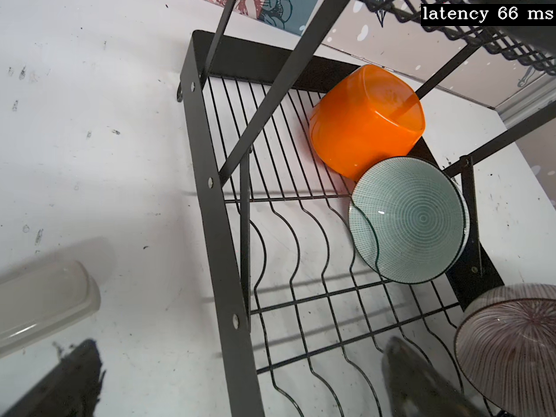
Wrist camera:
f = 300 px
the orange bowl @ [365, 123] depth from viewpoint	31.2 centimeters.
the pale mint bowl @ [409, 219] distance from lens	32.3 centimeters.
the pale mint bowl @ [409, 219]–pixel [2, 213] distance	35.5 centimeters.
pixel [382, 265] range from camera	33.0 centimeters.
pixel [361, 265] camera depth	34.4 centimeters.
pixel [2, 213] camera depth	19.8 centimeters.
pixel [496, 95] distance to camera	75.3 centimeters.
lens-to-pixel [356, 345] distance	30.0 centimeters.
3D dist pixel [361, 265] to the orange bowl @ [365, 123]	14.0 centimeters.
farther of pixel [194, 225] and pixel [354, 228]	Pixel [354, 228].
